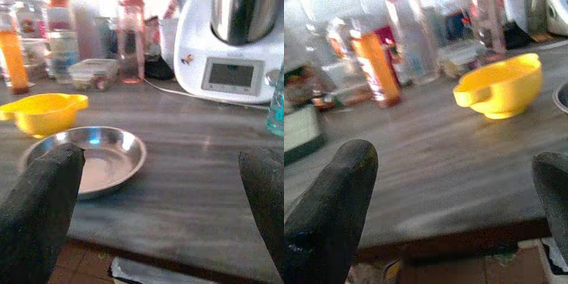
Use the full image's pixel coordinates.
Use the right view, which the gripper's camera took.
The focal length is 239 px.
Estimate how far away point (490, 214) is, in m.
0.18
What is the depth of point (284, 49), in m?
0.66
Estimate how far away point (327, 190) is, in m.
0.07
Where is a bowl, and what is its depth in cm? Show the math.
Location: (503, 87)
Opposite edges: (456, 103), (542, 78)
Size in pixels = √((542 − 456)² + (103 − 78)²) = 90 px
Real size ≈ 10.2 cm
Depth = focal length × real size ÷ size in pixels = 239 × 10.2 ÷ 90 = 27.1 cm
